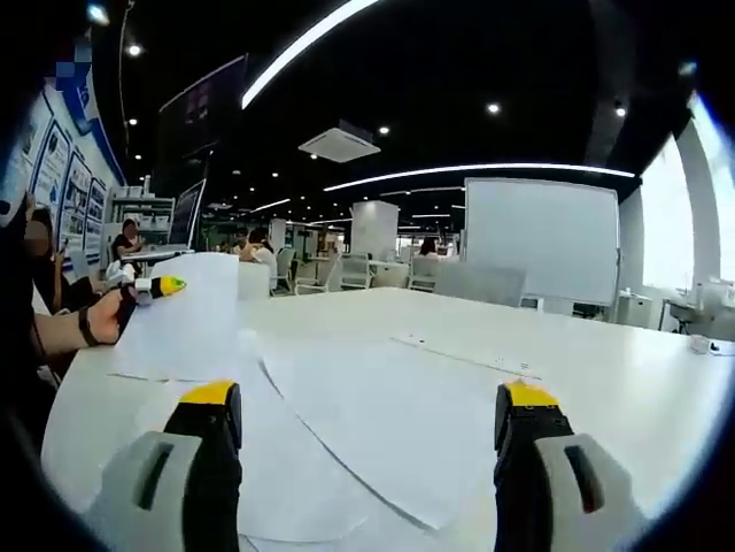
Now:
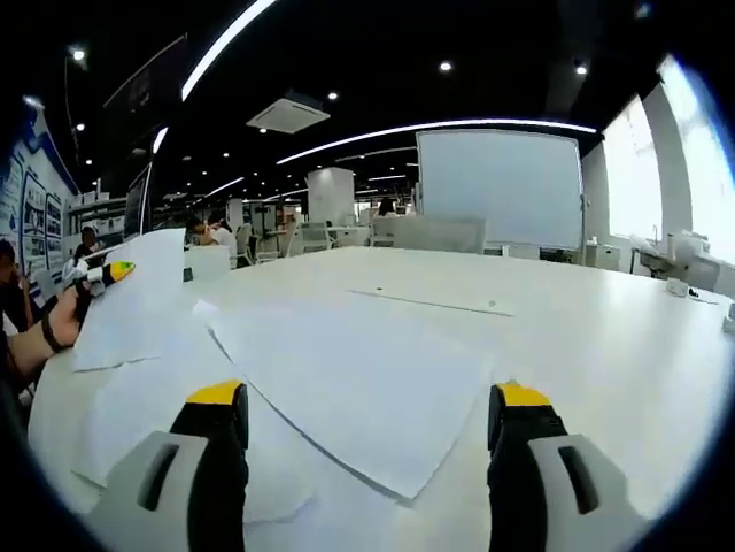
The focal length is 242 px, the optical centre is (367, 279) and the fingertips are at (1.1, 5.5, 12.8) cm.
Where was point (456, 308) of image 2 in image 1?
[490, 368]
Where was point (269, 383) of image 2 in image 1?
[319, 420]
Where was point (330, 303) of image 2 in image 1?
[373, 349]
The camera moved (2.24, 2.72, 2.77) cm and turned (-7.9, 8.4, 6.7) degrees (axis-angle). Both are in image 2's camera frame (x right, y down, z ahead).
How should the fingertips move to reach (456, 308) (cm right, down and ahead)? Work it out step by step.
Match in image 1: (490, 368)
Lens distortion: too large to triangulate
Depth ≈ 33.5 cm
Right of the camera ≈ 12.9 cm
Down from the camera ≈ 4.3 cm
From the fingertips = (right, down, depth) - fingertips = (12.9, 4.3, 33.5) - (1.1, 5.5, 12.8) = (11.8, -1.2, 20.7) cm
Between the fingers? no
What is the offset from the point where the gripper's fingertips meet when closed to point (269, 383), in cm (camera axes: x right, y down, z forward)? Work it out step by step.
Match in image 1: (319, 420)
Lens distortion: too large to triangulate
Depth ≈ 17.6 cm
Right of the camera ≈ -8.2 cm
Down from the camera ≈ 8.7 cm
From the fingertips = (right, down, depth) - fingertips = (-8.2, 8.7, 17.6) - (1.1, 5.5, 12.8) = (-9.3, 3.2, 4.8) cm
Between the fingers? no
